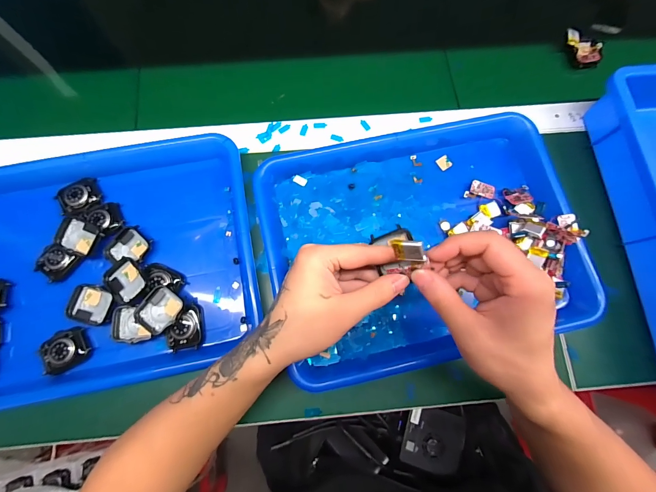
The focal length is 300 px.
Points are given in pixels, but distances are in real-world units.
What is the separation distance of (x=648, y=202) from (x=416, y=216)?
0.224m

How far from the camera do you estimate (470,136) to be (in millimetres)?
358

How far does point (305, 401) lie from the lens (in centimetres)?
31.2

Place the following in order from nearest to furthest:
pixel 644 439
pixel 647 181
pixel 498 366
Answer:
pixel 498 366 → pixel 647 181 → pixel 644 439

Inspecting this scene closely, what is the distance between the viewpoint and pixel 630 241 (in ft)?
1.097

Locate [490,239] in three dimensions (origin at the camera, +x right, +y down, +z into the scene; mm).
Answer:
(108, -4, 201)

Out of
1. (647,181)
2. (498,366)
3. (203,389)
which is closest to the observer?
(498,366)

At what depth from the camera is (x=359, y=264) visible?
234 millimetres

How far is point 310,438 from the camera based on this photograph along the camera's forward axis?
406 mm

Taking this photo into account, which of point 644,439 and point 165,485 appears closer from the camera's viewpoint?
point 165,485

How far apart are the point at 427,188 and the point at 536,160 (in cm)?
12.4

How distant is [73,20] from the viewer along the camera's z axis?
2.443 feet

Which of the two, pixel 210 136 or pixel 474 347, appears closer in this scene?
pixel 474 347

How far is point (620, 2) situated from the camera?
2.966ft

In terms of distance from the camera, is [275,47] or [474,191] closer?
[474,191]

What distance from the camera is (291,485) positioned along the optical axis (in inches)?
16.11

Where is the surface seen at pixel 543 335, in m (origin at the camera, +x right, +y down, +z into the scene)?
(0.140, 0.058, 0.196)

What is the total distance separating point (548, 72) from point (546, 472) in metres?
0.495

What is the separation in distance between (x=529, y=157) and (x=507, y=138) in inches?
1.36

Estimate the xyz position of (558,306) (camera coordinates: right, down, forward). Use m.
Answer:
(0.256, 0.067, 0.334)

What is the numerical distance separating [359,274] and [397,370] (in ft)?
0.393

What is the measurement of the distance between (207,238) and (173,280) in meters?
0.057

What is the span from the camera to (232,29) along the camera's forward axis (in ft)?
3.105
